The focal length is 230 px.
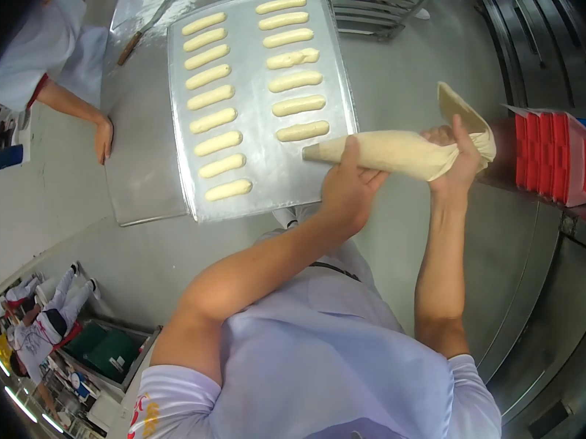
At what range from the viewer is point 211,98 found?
340 millimetres

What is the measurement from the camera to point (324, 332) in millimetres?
244

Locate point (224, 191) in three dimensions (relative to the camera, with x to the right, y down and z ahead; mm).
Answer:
(-124, -49, 390)

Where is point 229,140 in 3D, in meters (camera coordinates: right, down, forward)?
(-0.109, -0.135, 0.359)

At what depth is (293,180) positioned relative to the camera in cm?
38.7

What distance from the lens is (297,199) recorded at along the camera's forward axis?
1.292ft

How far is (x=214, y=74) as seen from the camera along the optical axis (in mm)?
326

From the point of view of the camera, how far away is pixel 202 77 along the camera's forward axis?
1.071 ft

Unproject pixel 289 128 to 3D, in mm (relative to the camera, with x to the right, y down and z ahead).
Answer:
(-8, -153, 357)

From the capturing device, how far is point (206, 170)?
373 millimetres

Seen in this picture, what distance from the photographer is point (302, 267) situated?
31.3cm

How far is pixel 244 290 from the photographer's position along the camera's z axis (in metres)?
0.290
